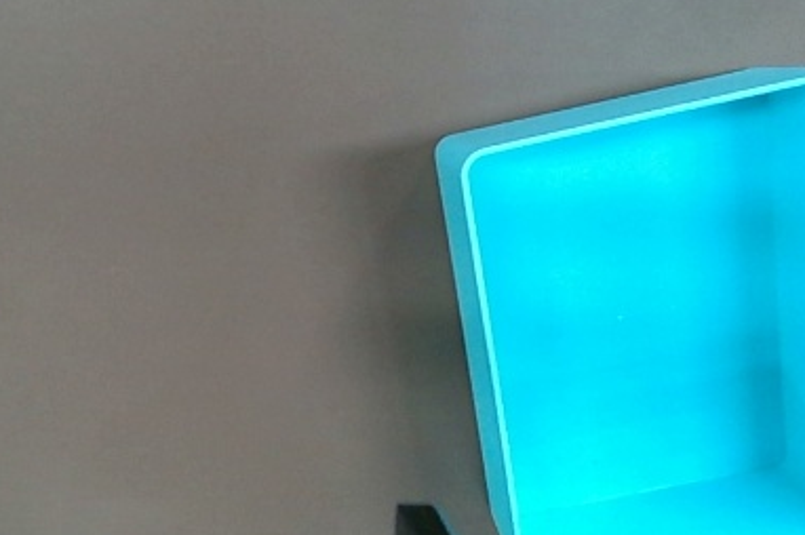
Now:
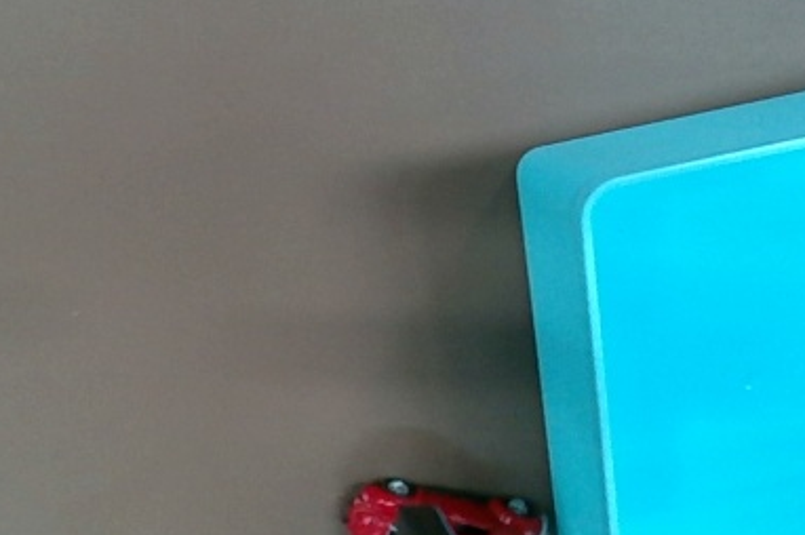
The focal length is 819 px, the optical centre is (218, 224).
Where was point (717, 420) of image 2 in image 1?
[602, 349]
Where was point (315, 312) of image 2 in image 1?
[287, 265]
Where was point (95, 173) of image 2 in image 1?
[121, 160]
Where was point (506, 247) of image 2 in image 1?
[431, 214]
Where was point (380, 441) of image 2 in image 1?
[340, 367]
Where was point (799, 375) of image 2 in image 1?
[663, 314]
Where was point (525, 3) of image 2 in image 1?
[437, 31]
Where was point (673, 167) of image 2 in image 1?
[522, 143]
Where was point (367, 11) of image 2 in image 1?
[321, 38]
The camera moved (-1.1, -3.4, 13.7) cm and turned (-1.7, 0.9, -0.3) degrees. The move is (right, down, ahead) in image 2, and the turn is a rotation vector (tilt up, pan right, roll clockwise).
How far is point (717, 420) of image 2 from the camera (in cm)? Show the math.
In image 1: (602, 349)
Lens distortion: small
Corrected for the turn = (602, 349) rotated by (1.7, -0.9, 0.3) degrees = (584, 325)
Disparity in x = 584 - 717 = -133 px
Pixels from centre = 584 - 218 = 366 px
Depth = (focal length · move right - pixels from centre · move ahead) / disparity = (819 · (-1.1) - 366 · 13.7) / (-133) = (-900.9 - 5014.2) / (-133) = -5915.1 / (-133) = 44.5 cm
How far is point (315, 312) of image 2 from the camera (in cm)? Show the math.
In image 1: (287, 265)
Lens distortion: small
Corrected for the turn = (287, 265) rotated by (1.7, -0.9, 0.3) degrees = (274, 241)
Disparity in y = 241 - 312 = -71 px
Pixels from centre = 241 - 224 = 17 px
Depth = (focal length · move down - pixels from centre · move ahead) / disparity = (819 · (-3.4) - 17 · 13.7) / (-71) = (-2784.6 - 232.9) / (-71) = -3017.5 / (-71) = 42.5 cm
